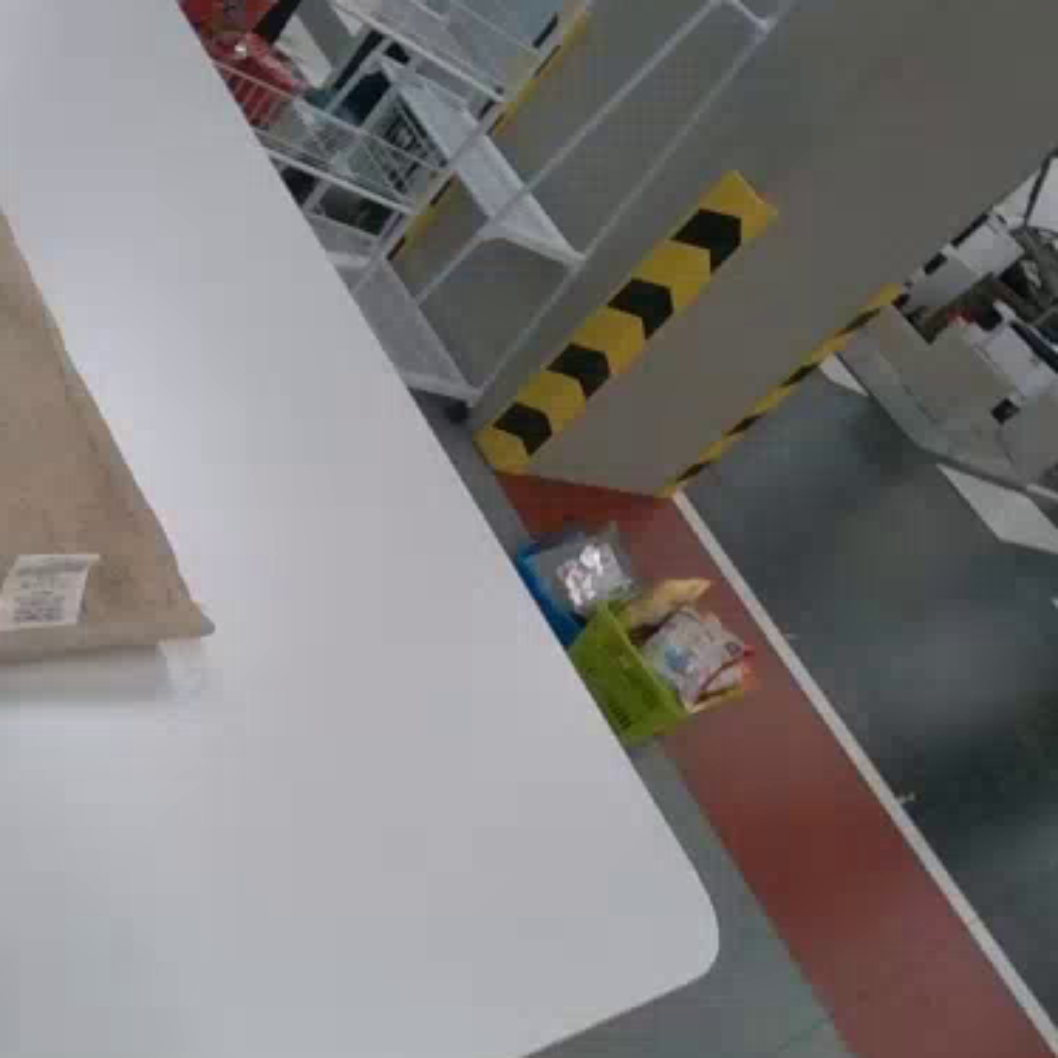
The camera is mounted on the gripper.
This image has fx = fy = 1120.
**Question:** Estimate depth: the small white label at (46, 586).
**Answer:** about 35.0 cm

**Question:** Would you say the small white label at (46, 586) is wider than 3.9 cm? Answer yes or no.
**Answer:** no

